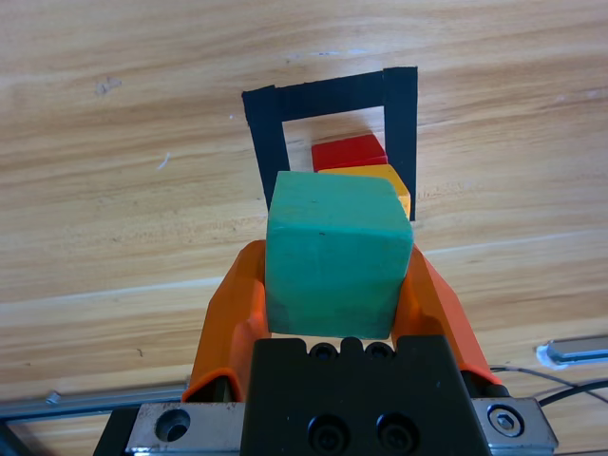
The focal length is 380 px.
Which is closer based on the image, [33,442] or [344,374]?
[344,374]

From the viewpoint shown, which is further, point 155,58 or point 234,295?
point 155,58

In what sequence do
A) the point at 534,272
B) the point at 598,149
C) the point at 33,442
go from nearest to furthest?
1. the point at 598,149
2. the point at 534,272
3. the point at 33,442

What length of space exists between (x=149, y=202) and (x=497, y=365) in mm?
330

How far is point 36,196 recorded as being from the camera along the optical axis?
0.819ft

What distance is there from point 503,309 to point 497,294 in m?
0.018

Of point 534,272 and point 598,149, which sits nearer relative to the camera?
point 598,149

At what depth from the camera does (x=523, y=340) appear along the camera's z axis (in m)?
0.326

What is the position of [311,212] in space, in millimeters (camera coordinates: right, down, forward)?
(2, -5, 105)

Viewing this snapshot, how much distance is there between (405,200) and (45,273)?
27.1cm

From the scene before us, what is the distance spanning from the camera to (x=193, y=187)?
24.8cm

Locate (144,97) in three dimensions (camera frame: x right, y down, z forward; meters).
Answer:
(-0.093, -0.079, 0.219)

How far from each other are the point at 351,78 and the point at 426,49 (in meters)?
0.044

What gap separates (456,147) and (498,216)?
0.064 metres

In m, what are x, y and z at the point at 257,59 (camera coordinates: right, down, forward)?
(-0.025, -0.097, 0.210)

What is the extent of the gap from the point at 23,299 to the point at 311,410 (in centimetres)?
32.2

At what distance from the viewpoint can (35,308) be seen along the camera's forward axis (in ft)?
0.982

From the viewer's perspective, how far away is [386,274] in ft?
0.348

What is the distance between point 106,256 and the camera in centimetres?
27.5

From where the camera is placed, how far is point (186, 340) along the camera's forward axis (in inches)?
12.59

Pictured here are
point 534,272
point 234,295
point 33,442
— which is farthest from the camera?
point 33,442

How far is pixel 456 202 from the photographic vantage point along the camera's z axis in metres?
0.257

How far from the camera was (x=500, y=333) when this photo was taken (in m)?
0.322
